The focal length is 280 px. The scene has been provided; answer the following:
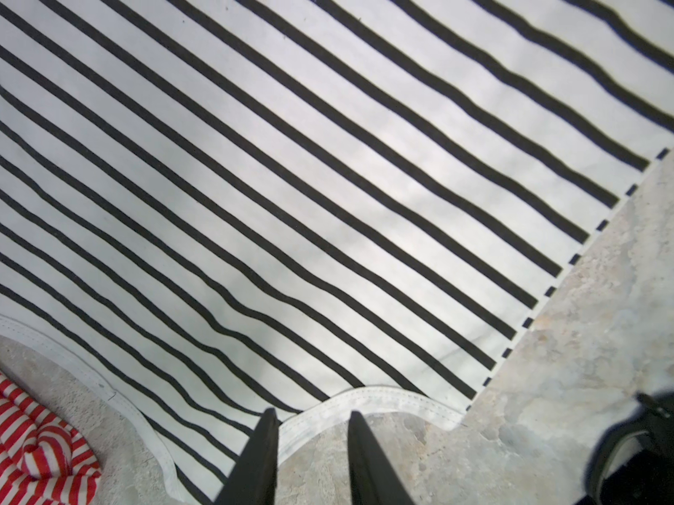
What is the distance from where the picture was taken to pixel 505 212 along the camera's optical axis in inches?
6.01

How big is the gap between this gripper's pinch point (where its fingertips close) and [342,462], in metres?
0.113

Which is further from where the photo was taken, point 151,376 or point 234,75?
point 151,376

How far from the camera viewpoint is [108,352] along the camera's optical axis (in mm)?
174

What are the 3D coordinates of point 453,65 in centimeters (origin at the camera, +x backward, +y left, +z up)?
(-14.3, -5.5, 8.4)

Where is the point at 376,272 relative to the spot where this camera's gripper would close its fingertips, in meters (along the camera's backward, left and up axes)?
(-0.067, -0.031, 0.042)

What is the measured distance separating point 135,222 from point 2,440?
0.522 feet

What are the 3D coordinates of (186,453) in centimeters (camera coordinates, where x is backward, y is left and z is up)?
(-18.3, 10.3, -12.9)

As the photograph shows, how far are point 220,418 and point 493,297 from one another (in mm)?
178

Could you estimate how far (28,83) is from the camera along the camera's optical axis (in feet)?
0.493

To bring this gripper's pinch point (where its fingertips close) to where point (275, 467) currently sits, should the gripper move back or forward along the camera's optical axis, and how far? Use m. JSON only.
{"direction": "back", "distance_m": 0.017}

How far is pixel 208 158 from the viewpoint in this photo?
0.154m

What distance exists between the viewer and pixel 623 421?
6.55 inches

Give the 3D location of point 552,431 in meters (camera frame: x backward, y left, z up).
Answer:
(-0.169, -0.120, -0.094)

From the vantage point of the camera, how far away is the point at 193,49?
0.477ft

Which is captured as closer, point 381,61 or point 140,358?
point 381,61

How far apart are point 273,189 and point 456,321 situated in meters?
0.121

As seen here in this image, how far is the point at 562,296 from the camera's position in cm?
15.8

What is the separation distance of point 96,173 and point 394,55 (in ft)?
0.580

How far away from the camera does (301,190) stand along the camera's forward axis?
0.507 ft

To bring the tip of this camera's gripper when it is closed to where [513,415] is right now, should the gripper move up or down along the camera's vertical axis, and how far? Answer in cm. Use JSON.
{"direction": "down", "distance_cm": 3.4}

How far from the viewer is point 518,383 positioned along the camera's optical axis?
0.166m

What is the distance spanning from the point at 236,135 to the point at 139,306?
0.116m

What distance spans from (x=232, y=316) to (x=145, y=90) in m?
0.129

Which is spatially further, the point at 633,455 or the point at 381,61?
the point at 633,455
